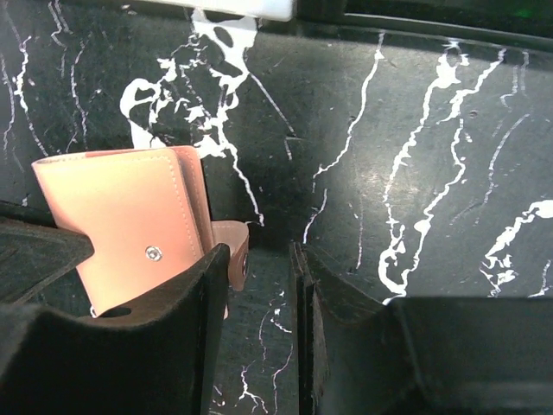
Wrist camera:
Query: distance gripper fingertips→the card holder at pixel (136, 201)?
Result: About 6.1 centimetres.
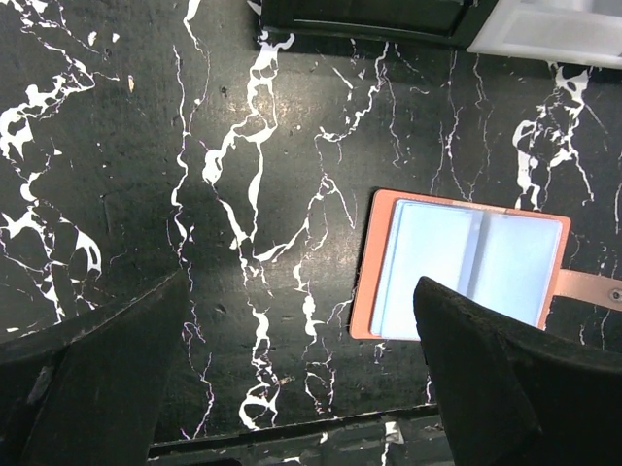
Query: distance gripper fingertips→the strap at pixel (599, 290)?
Result: About 25.6 centimetres.
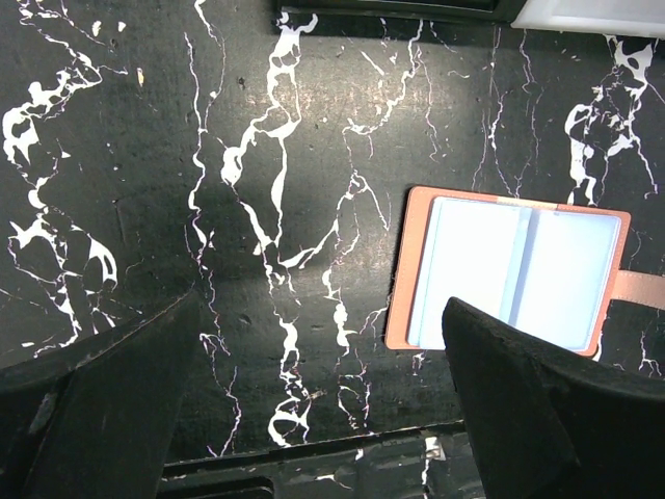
Query: distance gripper fingertips→the strap at pixel (634, 286)?
Result: About 25.5 centimetres.
